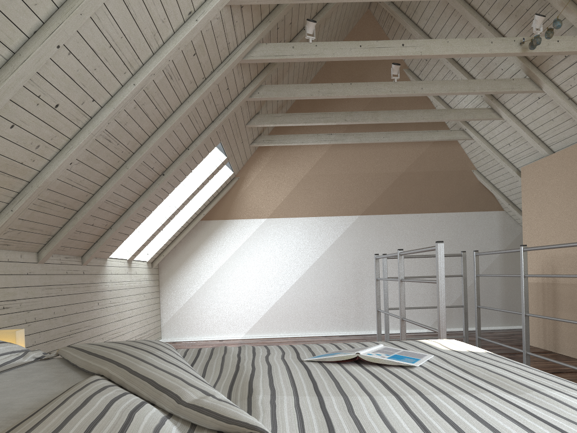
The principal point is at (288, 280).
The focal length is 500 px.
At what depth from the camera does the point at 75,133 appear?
2035 millimetres

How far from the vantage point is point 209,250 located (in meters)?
5.35

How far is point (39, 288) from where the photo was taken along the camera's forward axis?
2648 mm

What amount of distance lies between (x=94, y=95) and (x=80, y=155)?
363 millimetres

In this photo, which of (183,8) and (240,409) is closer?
(240,409)

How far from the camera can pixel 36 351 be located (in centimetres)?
158

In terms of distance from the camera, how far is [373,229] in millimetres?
5385

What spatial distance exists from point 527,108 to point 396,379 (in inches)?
136

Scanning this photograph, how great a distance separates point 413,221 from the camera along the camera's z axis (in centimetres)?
539

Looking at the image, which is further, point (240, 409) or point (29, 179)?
point (29, 179)

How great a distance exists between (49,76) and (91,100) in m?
0.30

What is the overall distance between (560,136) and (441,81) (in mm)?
1084

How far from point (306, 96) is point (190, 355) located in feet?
7.81

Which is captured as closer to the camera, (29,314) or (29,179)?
(29,179)

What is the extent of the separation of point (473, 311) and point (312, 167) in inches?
92.7

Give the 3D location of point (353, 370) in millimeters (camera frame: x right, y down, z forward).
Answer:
(148, 204, 1128)

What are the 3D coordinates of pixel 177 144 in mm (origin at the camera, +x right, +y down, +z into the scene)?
(-686, -840, 3055)

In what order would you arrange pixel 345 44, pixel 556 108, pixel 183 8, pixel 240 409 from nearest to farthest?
pixel 240 409, pixel 183 8, pixel 345 44, pixel 556 108

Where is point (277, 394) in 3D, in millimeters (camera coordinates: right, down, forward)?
(-20, 205, 893)

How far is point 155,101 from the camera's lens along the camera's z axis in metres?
2.39

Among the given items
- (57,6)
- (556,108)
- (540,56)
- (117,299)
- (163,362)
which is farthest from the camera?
(117,299)

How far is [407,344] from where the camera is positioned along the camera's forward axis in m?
1.59

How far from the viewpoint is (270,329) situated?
538cm
